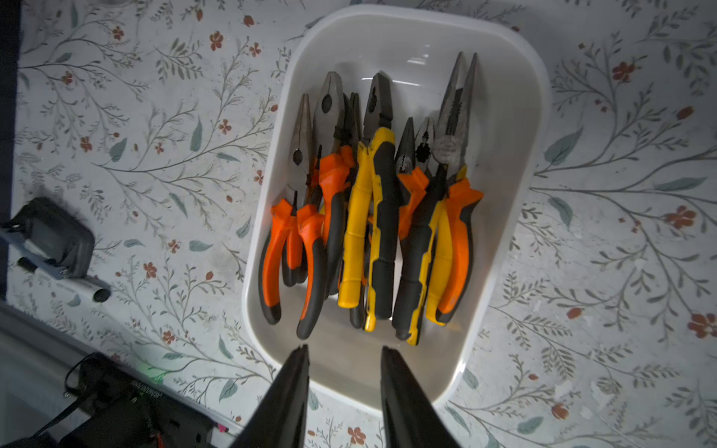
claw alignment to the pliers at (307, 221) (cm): left by 2.9, up by 0.9
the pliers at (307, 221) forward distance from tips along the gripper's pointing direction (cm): 9.3
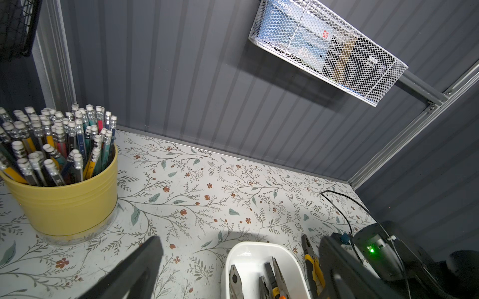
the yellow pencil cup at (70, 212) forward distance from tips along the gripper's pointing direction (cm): 10.7
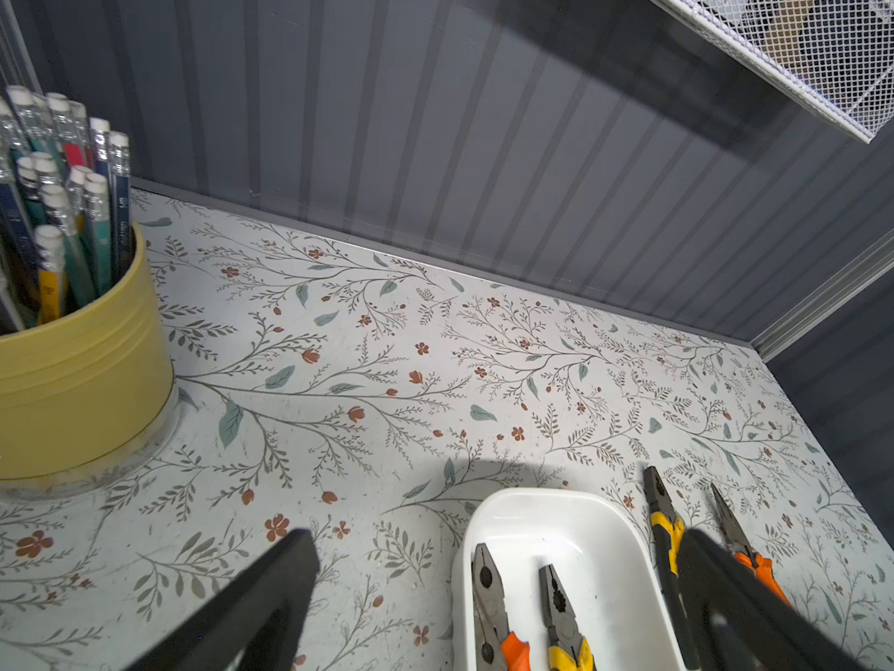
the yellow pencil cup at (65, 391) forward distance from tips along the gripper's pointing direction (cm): 9.1
